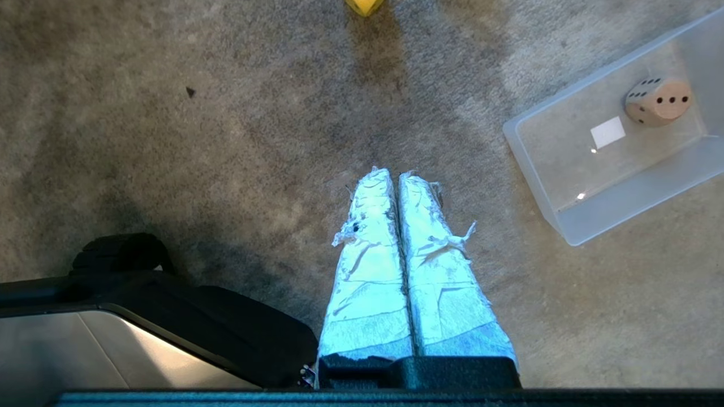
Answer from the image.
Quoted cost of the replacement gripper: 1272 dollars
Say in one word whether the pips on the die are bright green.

Black

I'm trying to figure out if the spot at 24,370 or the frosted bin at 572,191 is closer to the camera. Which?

The spot at 24,370

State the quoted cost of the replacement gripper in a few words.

1272 dollars

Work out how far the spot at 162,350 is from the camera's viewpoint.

~0.317 metres

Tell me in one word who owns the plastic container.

Unknown

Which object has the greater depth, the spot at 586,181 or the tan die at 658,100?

The spot at 586,181

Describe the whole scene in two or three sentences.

A gripper with two fingers wrapped in worn, pale tape points out over a mottled brown and grey surface. To the right is a translucent plastic bin holding a wooden die, and a bit of something yellow shows at the top edge. A black and silver object fills the lower left corner.

